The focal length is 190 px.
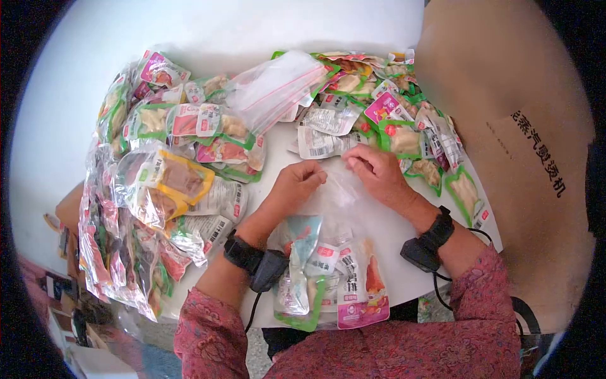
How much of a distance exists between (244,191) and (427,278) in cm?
36.0

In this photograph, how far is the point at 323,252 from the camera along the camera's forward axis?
0.28 meters

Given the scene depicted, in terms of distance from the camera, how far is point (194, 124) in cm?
30.1

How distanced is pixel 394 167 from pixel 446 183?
0.16 meters

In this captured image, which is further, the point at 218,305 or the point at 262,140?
the point at 262,140

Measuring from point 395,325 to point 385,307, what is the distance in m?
0.10

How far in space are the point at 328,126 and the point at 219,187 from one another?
23.9 centimetres

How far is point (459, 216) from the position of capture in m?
0.29

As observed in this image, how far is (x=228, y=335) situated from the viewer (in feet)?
0.66

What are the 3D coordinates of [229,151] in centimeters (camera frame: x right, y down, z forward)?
(-14.0, -6.9, 33.3)

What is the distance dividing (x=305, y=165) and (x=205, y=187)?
0.17 m

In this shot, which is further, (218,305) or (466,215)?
(466,215)

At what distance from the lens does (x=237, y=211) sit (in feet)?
1.03

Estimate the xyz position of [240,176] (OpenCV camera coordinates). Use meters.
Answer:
(-0.125, -0.025, 0.357)

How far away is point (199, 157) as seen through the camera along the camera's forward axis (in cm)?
31.7

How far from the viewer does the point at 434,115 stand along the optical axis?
0.34 m

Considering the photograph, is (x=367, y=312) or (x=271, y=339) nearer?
(x=367, y=312)

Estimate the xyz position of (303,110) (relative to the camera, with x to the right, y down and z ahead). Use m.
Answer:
(-0.005, -0.179, 0.417)

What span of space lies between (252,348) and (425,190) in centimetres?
116.0

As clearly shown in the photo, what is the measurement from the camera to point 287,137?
0.40 m

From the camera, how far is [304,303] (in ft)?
0.75

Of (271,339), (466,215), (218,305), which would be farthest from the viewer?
(271,339)

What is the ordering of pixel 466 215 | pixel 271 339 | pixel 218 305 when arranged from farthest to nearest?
pixel 271 339, pixel 466 215, pixel 218 305
